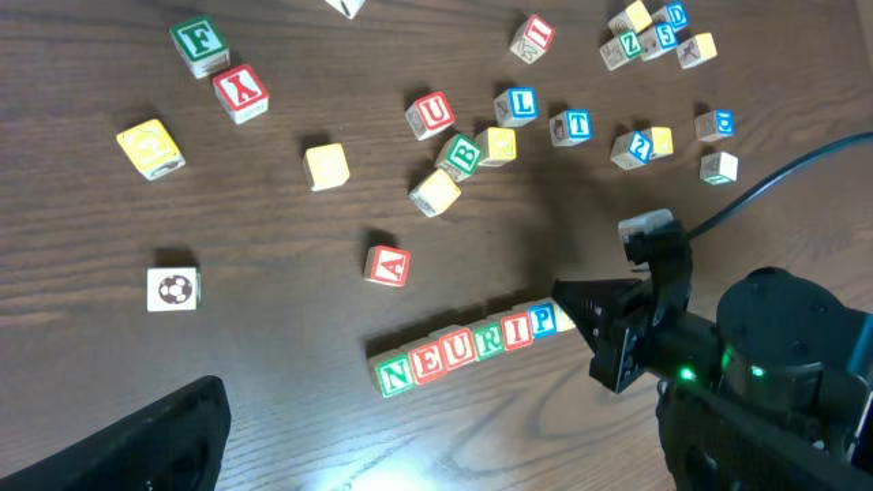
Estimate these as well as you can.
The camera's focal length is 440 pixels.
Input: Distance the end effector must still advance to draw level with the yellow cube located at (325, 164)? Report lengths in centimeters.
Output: 28.6 cm
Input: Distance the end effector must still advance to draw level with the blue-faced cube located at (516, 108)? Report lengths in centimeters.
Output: 38.1 cm
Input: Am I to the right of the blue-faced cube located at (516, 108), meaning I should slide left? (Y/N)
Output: N
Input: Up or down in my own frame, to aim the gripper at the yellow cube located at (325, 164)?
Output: Down
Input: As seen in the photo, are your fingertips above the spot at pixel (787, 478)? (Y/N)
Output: Y
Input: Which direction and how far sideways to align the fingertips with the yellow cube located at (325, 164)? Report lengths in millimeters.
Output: Left 94 mm
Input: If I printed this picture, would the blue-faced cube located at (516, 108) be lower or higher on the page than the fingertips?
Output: Higher
